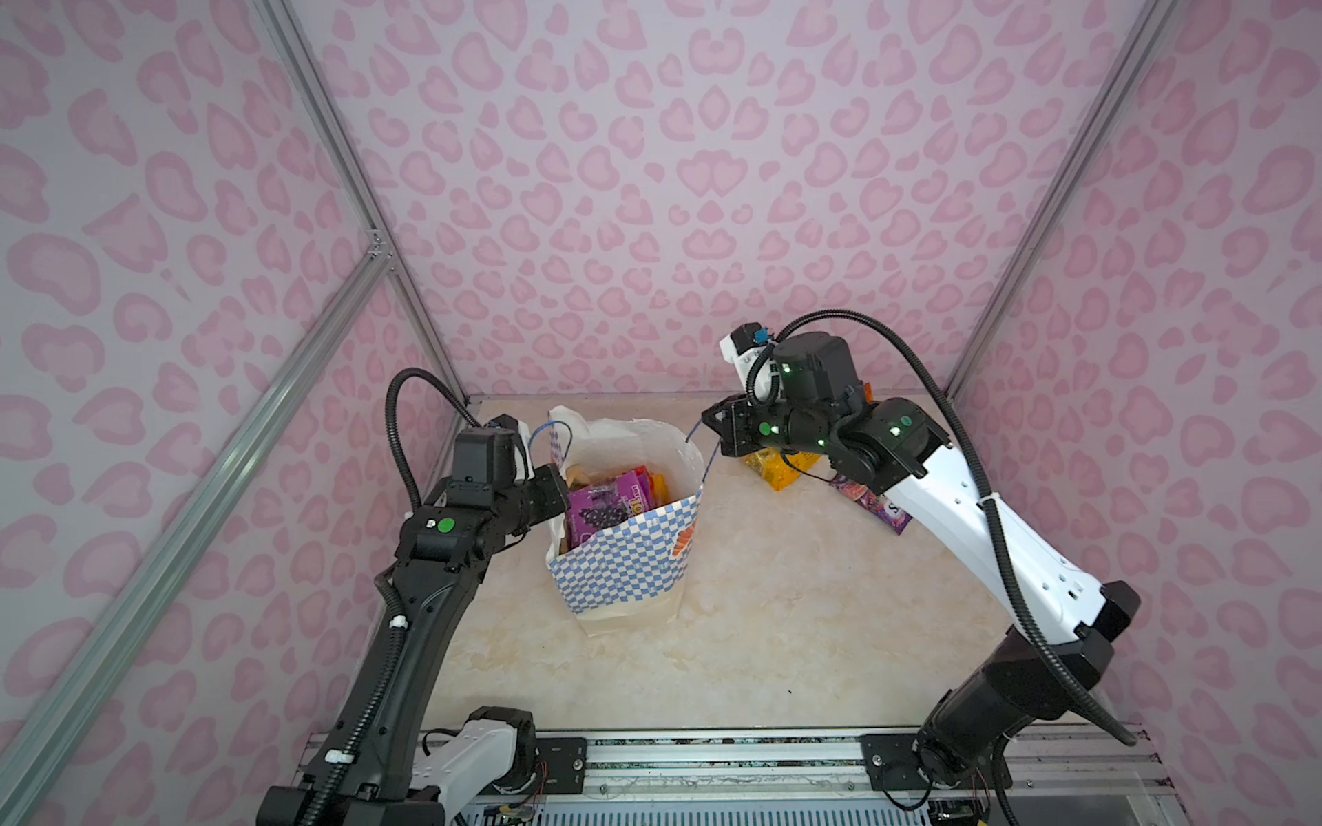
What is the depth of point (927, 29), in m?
0.745
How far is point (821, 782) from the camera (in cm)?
73.5
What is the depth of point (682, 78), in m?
0.785
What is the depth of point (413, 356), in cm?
107.5
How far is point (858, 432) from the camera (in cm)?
47.2
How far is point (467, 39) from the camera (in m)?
0.740
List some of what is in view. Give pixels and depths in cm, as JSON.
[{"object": "right aluminium corner post", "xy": [1157, 14], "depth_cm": 70.0}, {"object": "aluminium base rail", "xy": [631, 769], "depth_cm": 76.1}, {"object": "aluminium corner frame post", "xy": [322, 100], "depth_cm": 75.7}, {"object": "diagonal aluminium frame bar", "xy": [162, 555], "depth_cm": 53.5}]
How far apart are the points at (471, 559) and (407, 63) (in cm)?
74.9
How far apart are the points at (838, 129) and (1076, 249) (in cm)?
46.5
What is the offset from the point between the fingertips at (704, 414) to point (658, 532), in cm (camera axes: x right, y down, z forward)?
-6.2, 16.2, 3.3
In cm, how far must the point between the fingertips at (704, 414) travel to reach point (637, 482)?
18.1
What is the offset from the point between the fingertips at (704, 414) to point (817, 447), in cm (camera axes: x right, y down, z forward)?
10.8, 4.1, -15.3
